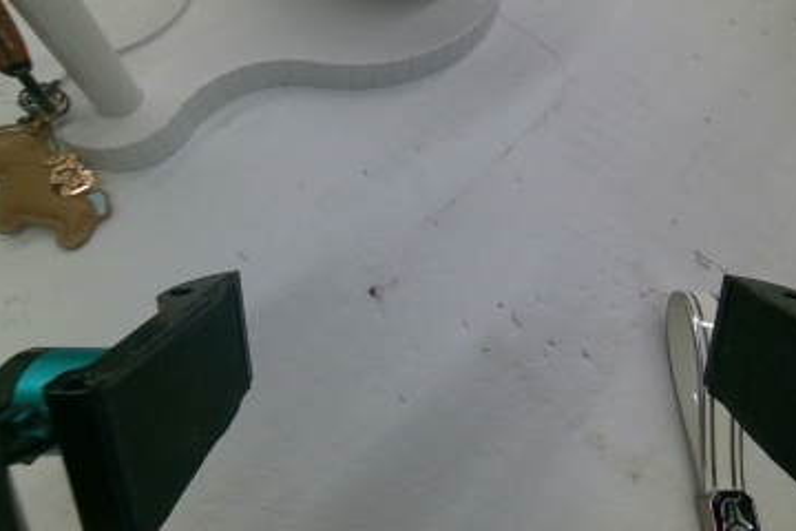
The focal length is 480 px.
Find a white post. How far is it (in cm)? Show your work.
Pixel: (63, 23)
Endpoints: (63, 62), (102, 33)
Size in pixels = √((102 − 63)² + (62 − 33)²) = 49 px
Physical size ≈ 1.8 cm
Distance from the camera = focal length × physical size ÷ size in pixels = 480 × 1.8 ÷ 49 = 17.6 cm
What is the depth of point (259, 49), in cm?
22.7
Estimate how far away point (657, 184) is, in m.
0.228
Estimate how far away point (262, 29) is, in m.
0.232
